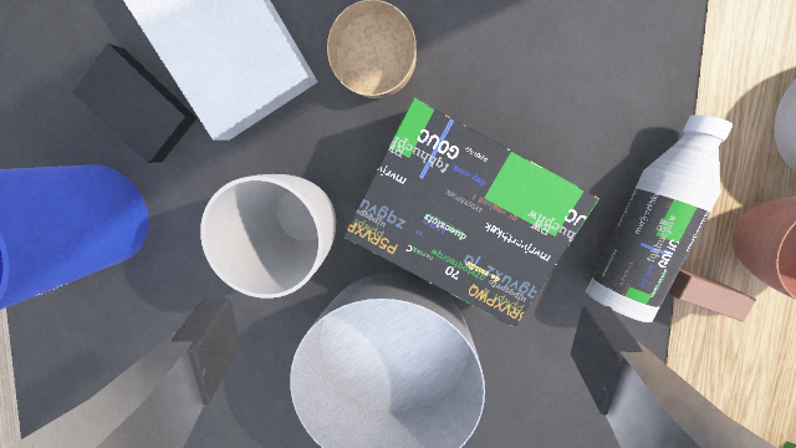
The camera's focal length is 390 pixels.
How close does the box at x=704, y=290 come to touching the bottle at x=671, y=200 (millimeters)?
8
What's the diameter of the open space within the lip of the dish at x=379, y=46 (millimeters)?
74
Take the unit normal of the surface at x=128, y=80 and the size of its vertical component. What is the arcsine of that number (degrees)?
90
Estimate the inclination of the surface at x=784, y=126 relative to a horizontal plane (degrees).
86
